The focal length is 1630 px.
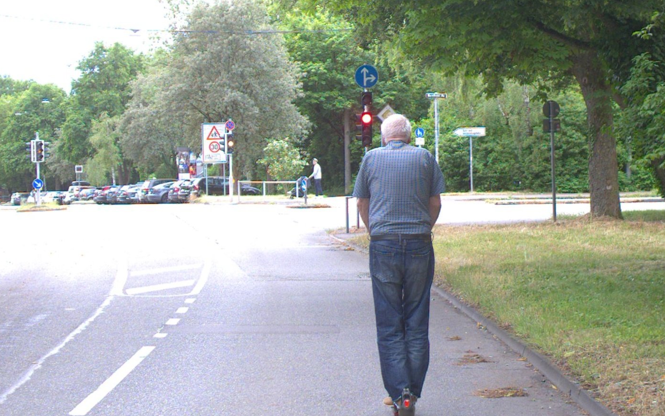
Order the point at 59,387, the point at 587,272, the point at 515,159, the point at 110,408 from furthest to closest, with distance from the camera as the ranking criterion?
1. the point at 515,159
2. the point at 587,272
3. the point at 59,387
4. the point at 110,408

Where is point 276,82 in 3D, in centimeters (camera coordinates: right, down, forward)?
(-276, -608, 7990)

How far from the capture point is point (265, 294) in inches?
850

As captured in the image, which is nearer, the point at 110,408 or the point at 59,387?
the point at 110,408

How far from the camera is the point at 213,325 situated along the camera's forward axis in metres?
17.1

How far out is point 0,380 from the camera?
12458mm

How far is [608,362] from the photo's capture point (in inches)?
474

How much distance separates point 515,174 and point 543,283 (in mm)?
53445

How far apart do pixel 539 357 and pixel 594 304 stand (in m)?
3.17

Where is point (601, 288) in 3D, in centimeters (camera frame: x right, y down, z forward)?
(299, 89, 1805)

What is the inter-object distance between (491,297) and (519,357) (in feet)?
13.3

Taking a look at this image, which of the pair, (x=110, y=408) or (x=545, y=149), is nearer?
(x=110, y=408)

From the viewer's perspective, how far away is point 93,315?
18.0 meters

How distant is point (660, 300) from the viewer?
654 inches

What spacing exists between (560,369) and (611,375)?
116 cm

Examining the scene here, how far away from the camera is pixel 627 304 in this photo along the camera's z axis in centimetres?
1664

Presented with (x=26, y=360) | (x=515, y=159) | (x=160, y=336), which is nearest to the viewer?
(x=26, y=360)

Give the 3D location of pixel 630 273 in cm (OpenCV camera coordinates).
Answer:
(371, 81, 2023)

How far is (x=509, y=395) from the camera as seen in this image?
1160 centimetres

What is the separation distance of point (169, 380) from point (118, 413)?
6.48 feet

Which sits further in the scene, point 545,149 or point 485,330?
point 545,149

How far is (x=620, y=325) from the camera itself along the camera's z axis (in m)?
14.8

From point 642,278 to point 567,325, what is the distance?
13.8 feet
